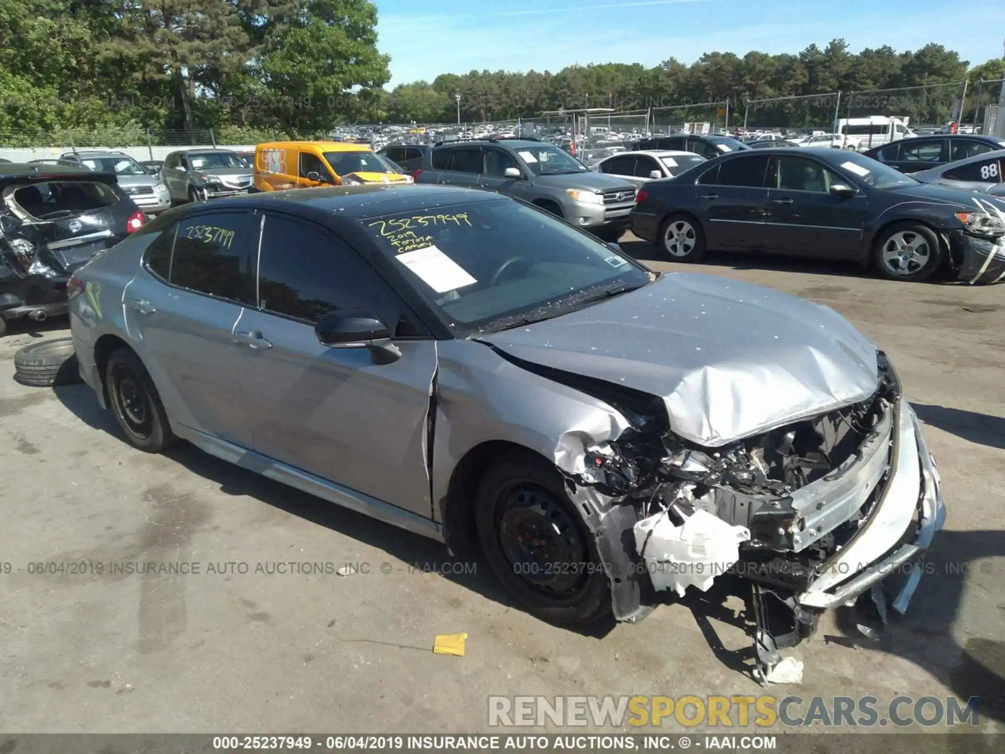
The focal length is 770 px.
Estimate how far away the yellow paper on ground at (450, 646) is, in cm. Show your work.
Endpoints: (433, 645), (465, 645)
Real size ≈ 13.1 cm
Apparent size = 465 − 433 = 32 px
Depth = focal length × real size ÷ apparent size = 770 × 13.1 ÷ 32 = 315.2 cm
